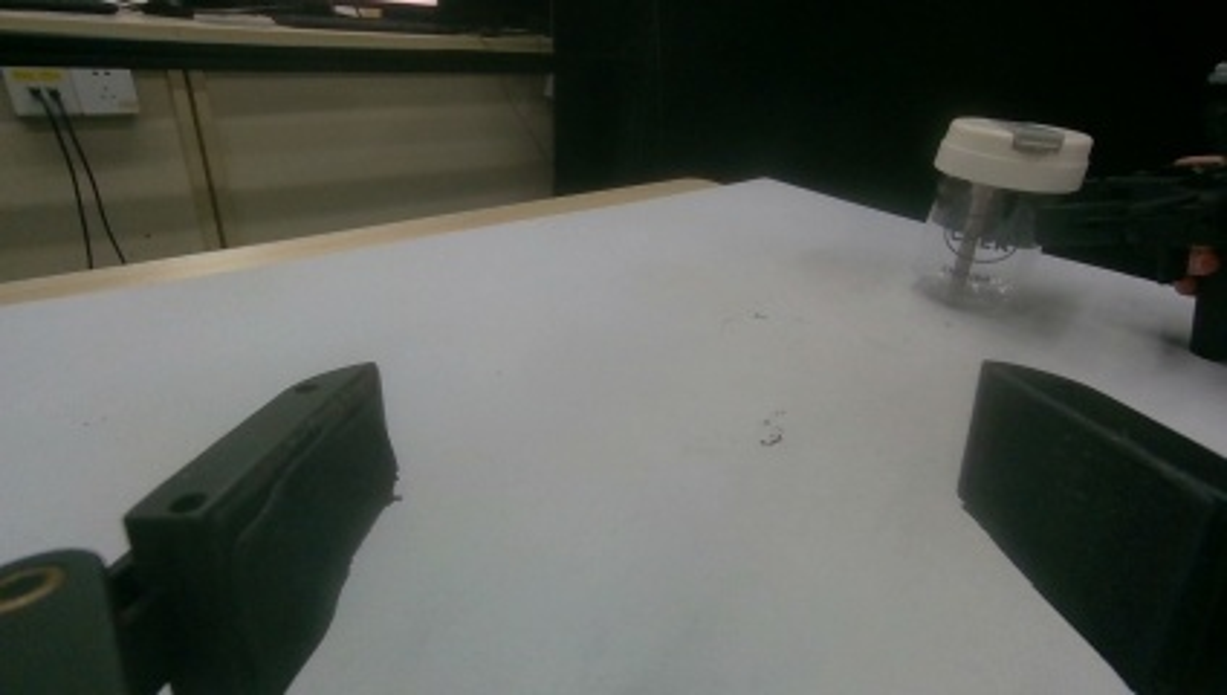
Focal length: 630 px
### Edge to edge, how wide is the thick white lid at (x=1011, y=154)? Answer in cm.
3.7

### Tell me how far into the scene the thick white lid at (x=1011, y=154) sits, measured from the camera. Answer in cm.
36.6

